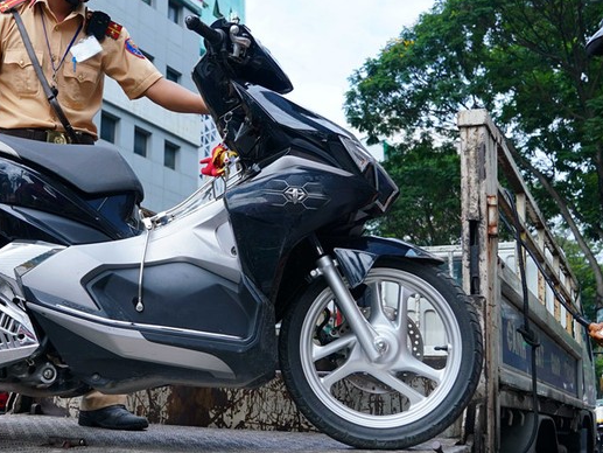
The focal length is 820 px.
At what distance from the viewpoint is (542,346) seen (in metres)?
4.17

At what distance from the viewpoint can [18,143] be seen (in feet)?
8.23

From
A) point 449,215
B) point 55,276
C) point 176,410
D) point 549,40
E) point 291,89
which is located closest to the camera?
point 55,276

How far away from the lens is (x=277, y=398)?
10.7ft

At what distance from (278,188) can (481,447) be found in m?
1.13

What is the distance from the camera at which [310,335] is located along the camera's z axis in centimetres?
262

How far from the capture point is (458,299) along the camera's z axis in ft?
8.50

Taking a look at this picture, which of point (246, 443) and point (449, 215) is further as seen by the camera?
point (449, 215)

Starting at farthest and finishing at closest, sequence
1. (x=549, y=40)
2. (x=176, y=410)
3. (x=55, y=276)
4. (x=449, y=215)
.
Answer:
(x=449, y=215) > (x=549, y=40) > (x=176, y=410) > (x=55, y=276)

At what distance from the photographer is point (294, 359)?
8.52 ft

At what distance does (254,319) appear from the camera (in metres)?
2.45

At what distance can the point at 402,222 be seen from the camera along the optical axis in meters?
20.9

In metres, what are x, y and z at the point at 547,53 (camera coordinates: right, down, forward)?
(4.53, -3.19, 14.90)

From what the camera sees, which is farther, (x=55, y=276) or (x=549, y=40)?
(x=549, y=40)

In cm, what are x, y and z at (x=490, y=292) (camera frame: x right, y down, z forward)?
(67, 23, 287)

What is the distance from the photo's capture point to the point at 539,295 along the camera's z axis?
15.5 ft

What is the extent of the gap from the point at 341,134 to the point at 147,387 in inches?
39.6

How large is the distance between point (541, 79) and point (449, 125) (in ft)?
9.32

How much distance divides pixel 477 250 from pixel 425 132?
48.9ft

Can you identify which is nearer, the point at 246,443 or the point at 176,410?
the point at 246,443

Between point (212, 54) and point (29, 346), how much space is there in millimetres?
1120

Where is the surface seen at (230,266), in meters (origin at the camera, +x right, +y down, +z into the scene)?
(-0.22, 0.12, 2.49)

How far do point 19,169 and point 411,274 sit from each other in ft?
4.14
